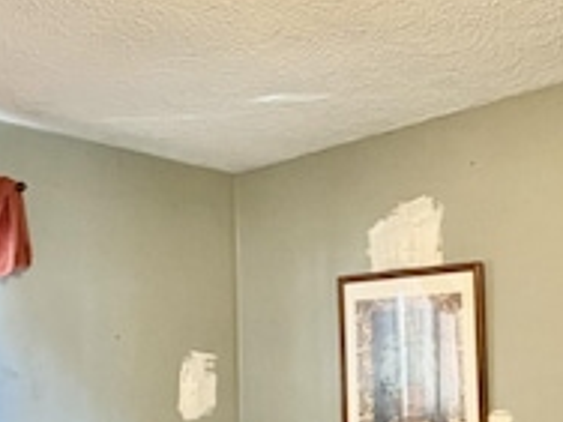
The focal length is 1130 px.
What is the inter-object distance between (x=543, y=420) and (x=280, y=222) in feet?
4.14

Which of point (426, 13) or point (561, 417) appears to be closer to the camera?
point (426, 13)

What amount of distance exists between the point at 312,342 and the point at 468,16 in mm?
1634

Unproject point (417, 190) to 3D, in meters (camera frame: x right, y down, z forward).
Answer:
(0.43, -0.07, 3.62)

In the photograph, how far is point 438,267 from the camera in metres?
3.51

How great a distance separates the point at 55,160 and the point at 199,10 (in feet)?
4.23

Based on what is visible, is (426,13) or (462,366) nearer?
(426,13)

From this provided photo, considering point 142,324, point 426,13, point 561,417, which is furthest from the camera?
point 142,324

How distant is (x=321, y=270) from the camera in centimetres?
393

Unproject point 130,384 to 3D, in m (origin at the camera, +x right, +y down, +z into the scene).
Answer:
(-0.51, 0.58, 3.83)

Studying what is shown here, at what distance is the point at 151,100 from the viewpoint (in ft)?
10.8

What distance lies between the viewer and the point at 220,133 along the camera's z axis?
368 centimetres

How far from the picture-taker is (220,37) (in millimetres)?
2723

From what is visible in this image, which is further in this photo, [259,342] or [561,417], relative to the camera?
[259,342]

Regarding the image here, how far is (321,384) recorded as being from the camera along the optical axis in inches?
154

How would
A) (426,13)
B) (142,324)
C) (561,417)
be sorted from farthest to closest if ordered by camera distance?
1. (142,324)
2. (561,417)
3. (426,13)

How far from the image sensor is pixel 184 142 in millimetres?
3793

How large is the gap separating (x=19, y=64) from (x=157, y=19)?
0.52 meters

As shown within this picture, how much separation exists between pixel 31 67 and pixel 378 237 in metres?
1.35

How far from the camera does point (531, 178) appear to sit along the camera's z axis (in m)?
3.28

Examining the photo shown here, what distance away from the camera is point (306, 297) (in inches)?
156

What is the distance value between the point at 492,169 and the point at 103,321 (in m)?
1.36

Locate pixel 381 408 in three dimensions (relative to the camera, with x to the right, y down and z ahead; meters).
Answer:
(0.31, 0.62, 3.67)
